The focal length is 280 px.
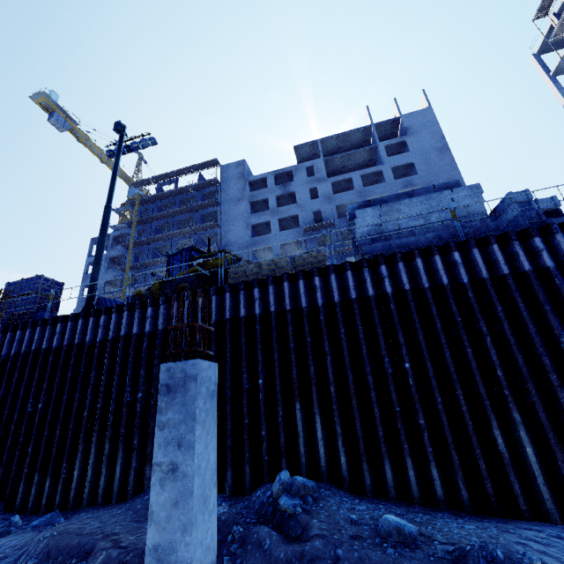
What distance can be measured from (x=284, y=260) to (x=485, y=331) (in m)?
6.41

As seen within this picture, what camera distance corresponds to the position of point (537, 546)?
463 centimetres

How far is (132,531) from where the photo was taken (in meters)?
5.89

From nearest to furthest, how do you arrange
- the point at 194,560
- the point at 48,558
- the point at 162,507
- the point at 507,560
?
the point at 194,560 < the point at 162,507 < the point at 507,560 < the point at 48,558

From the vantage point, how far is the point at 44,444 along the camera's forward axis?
29.9ft

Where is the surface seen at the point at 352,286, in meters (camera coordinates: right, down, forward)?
(2.12, 0.14, 8.41)

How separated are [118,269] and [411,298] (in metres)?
44.0

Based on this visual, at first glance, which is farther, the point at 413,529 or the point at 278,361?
the point at 278,361

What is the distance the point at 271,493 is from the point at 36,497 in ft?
26.0

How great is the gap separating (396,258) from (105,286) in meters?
46.4

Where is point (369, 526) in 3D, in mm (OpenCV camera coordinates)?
(1549, 4319, 4980)

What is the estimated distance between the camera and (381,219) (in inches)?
384

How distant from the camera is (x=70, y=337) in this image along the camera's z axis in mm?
10531

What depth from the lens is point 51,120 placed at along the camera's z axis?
4944 cm

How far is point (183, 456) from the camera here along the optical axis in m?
3.59

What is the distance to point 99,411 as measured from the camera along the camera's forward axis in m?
9.05

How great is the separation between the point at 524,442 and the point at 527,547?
2.25 meters

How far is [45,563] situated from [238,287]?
290 inches

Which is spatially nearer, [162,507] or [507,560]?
[162,507]

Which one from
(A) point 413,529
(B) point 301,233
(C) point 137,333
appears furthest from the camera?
(B) point 301,233

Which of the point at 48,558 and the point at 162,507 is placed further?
the point at 48,558

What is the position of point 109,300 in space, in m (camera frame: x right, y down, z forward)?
(-10.40, 1.09, 17.02)

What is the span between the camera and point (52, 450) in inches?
359
